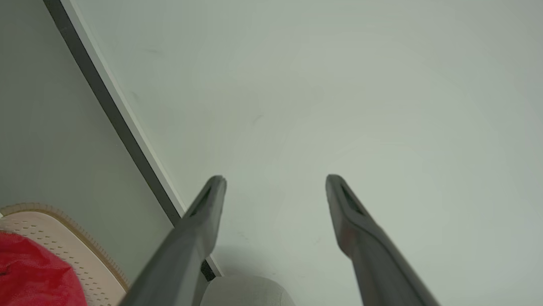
**Question:** Estimate the camera's range to the spot at pixel (23, 75).
**Answer:** 44.6 centimetres

**Question:** How much distance lies between the spot at pixel (149, 61) and the spot at pixel (23, 75), point to point?
**Answer:** 23.0 centimetres

**Question:** What's the camera depth reading for the spot at pixel (242, 51)?
**Answer:** 53.2 centimetres

